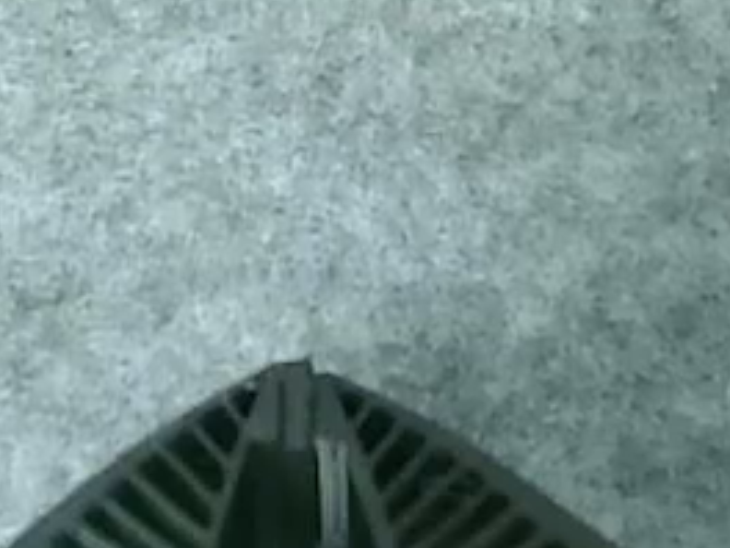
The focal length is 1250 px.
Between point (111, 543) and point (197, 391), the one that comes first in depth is point (111, 543).
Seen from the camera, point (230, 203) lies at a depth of 184 mm.
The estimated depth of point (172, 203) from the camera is 184 mm.
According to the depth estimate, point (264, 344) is 177 mm from the camera.
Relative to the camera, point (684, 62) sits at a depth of 193 mm.
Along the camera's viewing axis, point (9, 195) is 184 mm out.
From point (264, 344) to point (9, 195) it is 44 mm.
